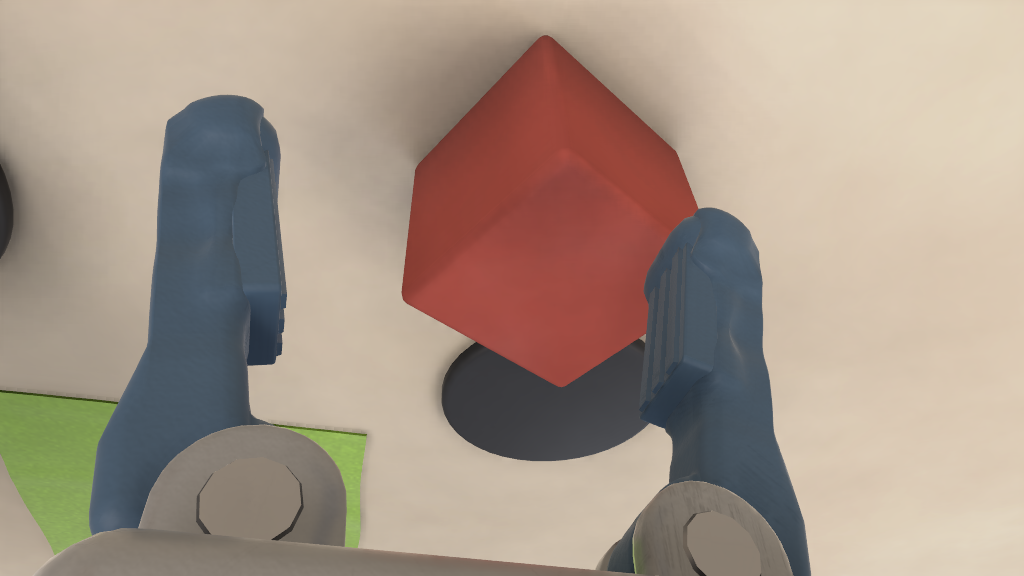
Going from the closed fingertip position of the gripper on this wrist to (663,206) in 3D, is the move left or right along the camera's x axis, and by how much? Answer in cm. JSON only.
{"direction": "right", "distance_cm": 4.3}

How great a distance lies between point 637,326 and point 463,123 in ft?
0.251

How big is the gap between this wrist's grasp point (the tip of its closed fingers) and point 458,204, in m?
0.045

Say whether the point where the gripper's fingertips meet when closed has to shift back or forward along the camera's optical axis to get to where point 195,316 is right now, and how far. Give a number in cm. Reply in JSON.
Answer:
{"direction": "back", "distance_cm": 4.4}

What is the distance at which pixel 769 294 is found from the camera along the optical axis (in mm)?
257

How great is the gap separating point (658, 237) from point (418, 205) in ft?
0.231

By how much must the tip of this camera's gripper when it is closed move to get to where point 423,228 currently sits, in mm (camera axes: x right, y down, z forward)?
(-18, 0, 55)

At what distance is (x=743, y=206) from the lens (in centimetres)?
22.6

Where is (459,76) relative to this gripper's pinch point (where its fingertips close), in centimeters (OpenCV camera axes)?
(-0.9, -4.5, 6.6)

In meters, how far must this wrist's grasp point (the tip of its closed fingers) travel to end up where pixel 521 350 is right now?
0.069

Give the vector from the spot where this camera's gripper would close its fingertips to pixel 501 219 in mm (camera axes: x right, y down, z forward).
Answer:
(3, 0, 27)

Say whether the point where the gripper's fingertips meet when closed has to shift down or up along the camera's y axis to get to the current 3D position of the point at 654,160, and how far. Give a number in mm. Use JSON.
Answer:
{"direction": "up", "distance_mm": 20}

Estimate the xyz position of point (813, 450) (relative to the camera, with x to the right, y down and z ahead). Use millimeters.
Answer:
(156, 84, 341)

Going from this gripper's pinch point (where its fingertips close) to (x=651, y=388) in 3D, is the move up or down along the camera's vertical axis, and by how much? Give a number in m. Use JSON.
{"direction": "down", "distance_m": 0.032}

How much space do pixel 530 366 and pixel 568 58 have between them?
0.085 metres

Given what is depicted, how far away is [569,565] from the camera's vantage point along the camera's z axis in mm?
432

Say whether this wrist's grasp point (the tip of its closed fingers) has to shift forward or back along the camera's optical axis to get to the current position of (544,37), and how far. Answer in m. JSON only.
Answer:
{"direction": "forward", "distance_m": 0.056}

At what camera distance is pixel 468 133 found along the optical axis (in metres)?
0.185

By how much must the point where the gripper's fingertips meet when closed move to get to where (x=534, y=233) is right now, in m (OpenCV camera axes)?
(0.011, 0.003, 0.030)

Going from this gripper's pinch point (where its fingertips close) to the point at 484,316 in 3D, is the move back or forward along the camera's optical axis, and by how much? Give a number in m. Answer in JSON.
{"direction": "forward", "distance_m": 0.049}
